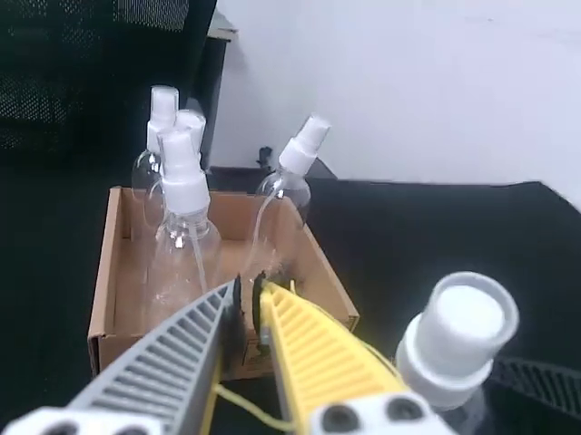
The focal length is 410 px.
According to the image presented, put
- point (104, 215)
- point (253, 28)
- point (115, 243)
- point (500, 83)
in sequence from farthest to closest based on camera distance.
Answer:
point (253, 28)
point (500, 83)
point (104, 215)
point (115, 243)

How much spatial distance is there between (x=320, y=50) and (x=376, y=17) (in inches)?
8.96

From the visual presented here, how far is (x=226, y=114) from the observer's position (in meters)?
1.527

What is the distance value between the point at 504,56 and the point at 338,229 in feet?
2.120

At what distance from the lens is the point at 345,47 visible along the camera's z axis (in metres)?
1.175

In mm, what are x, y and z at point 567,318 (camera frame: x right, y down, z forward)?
(283, 105, 406)

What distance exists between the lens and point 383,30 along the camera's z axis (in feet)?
3.479

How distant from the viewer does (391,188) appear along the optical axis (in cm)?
57.3

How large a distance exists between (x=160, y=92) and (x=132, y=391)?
0.740 feet

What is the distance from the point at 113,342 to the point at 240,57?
1.372m

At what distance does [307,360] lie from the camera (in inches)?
3.66

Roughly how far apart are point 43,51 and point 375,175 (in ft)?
2.870

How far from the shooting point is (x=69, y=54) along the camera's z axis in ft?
1.560

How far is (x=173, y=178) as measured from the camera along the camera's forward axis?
8.32 inches

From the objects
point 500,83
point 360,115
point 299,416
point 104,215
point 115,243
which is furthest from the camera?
point 360,115

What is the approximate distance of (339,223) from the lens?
46.2 centimetres

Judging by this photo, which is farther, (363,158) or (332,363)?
(363,158)

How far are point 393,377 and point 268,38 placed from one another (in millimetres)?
1496

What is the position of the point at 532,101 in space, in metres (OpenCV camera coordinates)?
(0.492, -0.219, 0.809)

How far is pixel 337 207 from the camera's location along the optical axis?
0.495m

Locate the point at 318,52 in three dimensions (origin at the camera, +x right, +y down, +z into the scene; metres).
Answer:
(0.115, -0.492, 1.263)

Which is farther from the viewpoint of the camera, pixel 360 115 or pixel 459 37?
pixel 360 115

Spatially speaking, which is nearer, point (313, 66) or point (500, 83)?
point (500, 83)
